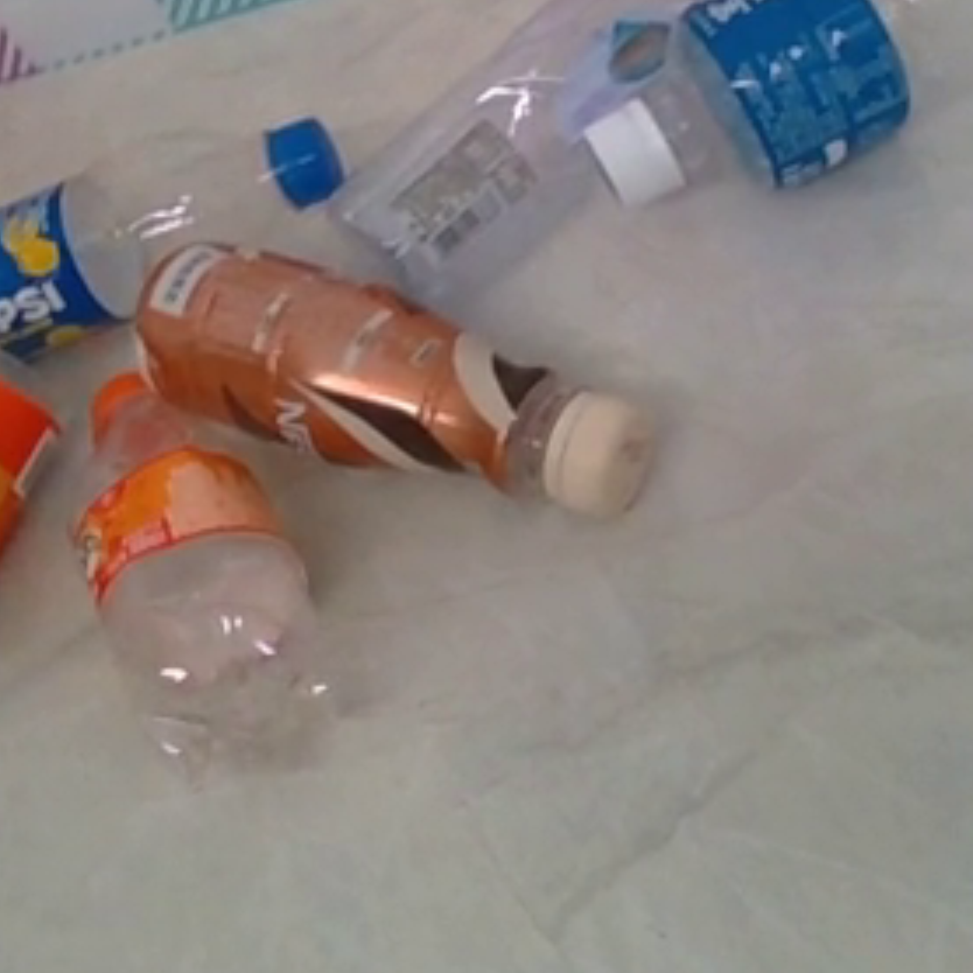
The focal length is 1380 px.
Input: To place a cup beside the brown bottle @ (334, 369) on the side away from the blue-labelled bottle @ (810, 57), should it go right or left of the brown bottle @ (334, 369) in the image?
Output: Left
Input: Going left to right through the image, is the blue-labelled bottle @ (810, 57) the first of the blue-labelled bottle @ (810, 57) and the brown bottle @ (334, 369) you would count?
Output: No
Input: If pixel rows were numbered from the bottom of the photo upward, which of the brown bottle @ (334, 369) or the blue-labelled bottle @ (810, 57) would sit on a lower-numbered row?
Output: The brown bottle
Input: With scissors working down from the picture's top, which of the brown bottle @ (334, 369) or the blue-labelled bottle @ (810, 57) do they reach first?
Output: The blue-labelled bottle
